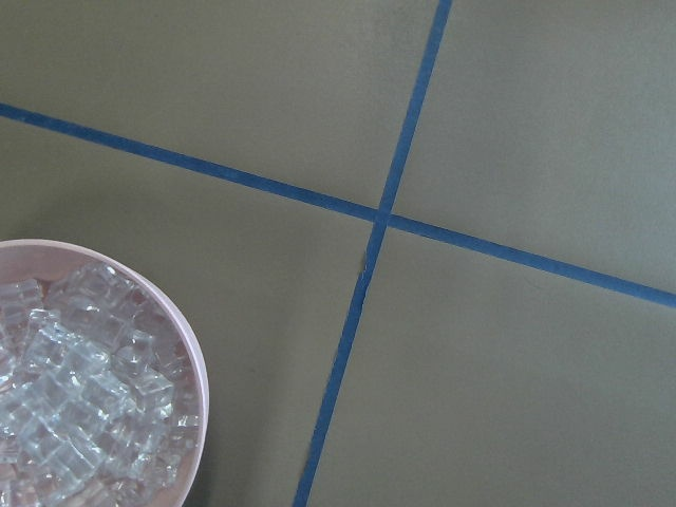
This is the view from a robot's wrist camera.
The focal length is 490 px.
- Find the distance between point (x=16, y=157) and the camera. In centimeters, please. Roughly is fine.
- 38 centimeters
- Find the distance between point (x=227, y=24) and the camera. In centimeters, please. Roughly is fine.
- 38 centimeters
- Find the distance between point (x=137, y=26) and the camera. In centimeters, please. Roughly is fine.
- 38 centimeters
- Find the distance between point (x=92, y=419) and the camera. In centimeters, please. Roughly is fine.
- 31 centimeters
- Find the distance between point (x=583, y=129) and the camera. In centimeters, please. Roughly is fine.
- 38 centimeters
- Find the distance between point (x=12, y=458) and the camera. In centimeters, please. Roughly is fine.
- 31 centimeters
